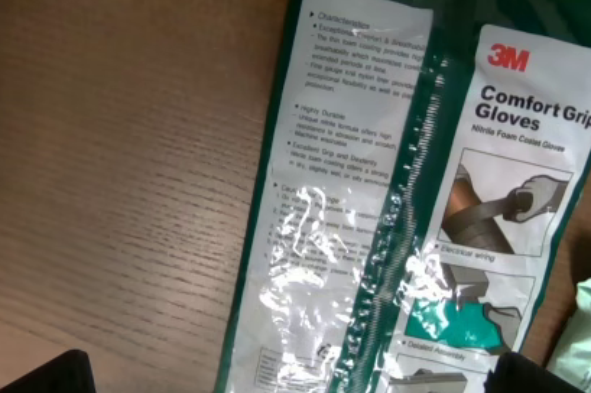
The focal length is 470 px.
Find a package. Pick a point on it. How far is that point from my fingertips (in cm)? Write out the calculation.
Where the fingertips would meet: pixel (282, 377), depth ≈ 9.5 cm
Package: pixel (461, 52), depth ≈ 17.7 cm
Forward = object depth − fingertip depth = 17.7 − 9.5 = 8.2 cm
Right of the fingertips ≈ 6.7 cm
Down from the fingertips ≈ -9.4 cm
Distance = √(forward² + right² + down²) = √(8.2² + 6.7² + (-9.4)²) = 14.2 cm
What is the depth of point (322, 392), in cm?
21.8
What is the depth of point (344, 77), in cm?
18.4
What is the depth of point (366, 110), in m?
0.18
